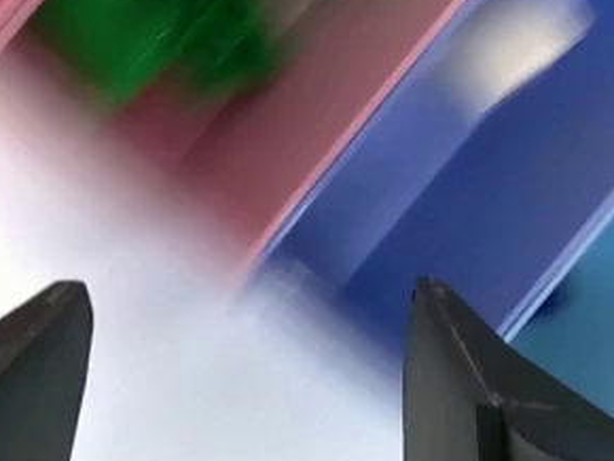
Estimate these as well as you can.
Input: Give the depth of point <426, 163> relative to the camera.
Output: about 11.1 inches
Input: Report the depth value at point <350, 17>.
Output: about 8.8 inches
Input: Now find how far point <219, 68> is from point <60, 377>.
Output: about 4.7 inches
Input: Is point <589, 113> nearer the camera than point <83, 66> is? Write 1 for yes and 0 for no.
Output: 0
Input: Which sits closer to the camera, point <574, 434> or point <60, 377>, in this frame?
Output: point <574, 434>
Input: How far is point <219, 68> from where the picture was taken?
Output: about 8.8 inches
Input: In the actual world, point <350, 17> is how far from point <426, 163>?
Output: about 3.0 inches
